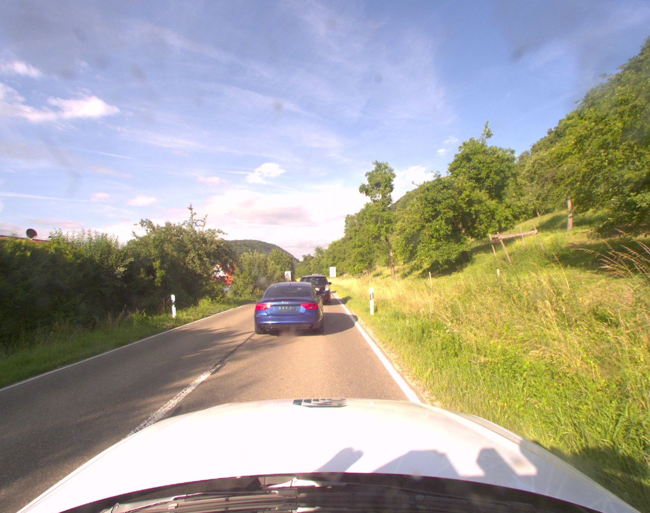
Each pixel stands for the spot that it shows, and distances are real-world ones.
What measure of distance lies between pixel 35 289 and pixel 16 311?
0.85 metres

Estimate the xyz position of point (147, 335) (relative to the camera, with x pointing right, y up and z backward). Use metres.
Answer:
(-5.09, -2.25, -9.00)

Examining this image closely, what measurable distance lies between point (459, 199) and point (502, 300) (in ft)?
42.1

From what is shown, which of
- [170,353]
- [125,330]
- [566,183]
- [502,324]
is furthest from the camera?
[566,183]

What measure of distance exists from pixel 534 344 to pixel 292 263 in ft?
236

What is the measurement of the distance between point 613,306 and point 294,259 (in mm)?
72430

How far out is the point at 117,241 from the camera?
1412cm

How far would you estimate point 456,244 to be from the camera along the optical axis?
2123 centimetres

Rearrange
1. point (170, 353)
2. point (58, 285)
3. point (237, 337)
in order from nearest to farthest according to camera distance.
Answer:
point (170, 353) < point (237, 337) < point (58, 285)

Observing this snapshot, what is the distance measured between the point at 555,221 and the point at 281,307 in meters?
40.7

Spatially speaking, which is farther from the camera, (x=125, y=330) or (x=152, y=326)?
(x=152, y=326)

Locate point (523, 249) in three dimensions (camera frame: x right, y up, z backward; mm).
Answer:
(9822, 293, -16546)

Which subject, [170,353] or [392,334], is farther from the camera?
[392,334]

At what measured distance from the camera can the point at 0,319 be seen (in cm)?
953

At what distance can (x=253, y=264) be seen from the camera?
142 ft

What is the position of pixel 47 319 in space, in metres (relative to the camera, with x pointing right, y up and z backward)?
(-9.83, -2.20, -11.07)

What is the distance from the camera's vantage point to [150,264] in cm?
1522

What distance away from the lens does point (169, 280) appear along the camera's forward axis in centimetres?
1605

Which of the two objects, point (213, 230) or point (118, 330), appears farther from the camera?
point (213, 230)

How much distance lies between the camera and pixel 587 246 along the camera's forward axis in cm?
1505

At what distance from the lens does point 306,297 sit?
8015mm

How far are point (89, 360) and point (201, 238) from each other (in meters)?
17.3

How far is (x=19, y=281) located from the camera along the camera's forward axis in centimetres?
995
